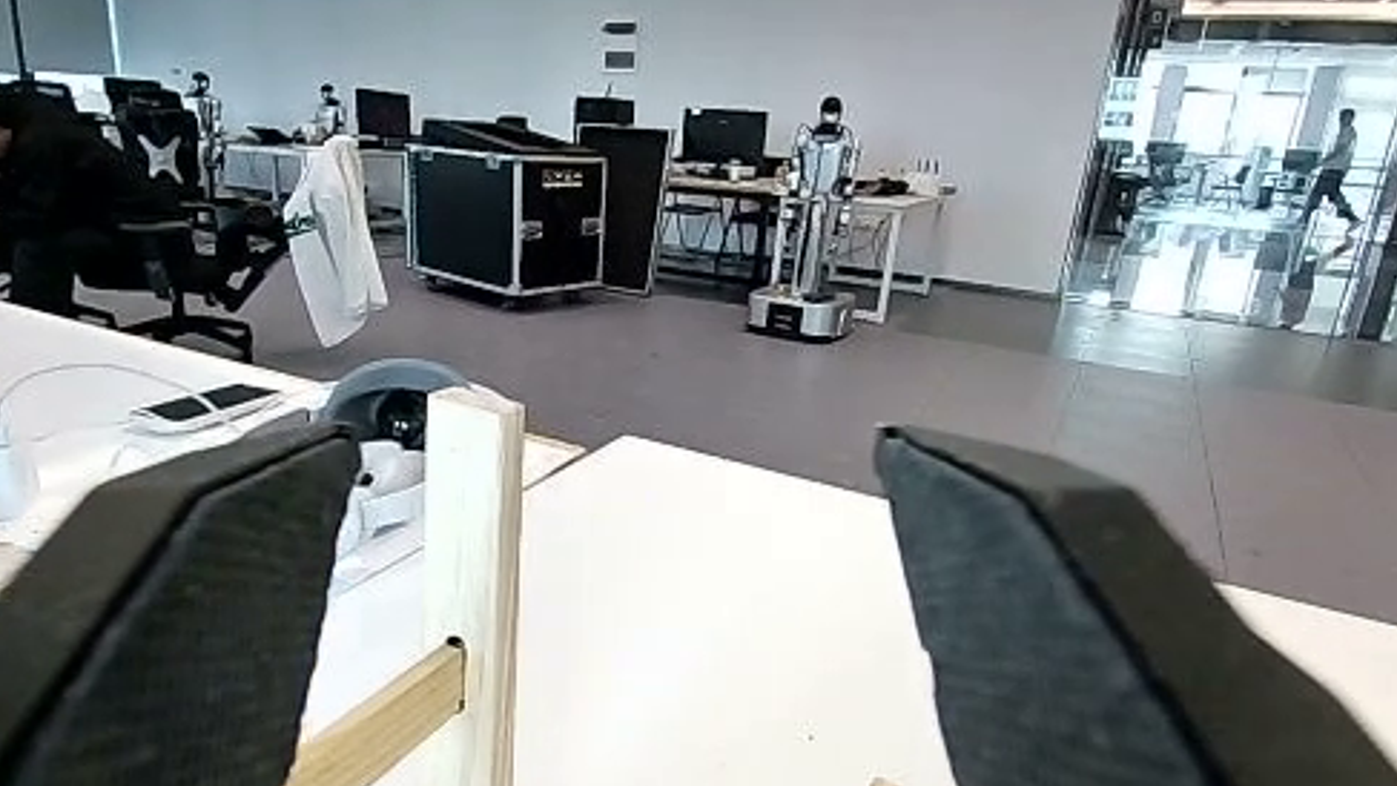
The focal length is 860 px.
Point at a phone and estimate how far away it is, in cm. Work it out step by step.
Location: (182, 414)
Edges: (133, 427), (272, 392)
Size in pixels = √((272 − 133)² + (427 − 392)²) = 143 px
Real size ≈ 14.9 cm
Distance = focal length × real size / size in pixels = 860 × 14.9 / 143 = 89.6 cm
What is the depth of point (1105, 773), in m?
0.058
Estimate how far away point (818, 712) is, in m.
0.524
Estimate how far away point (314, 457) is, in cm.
8.3
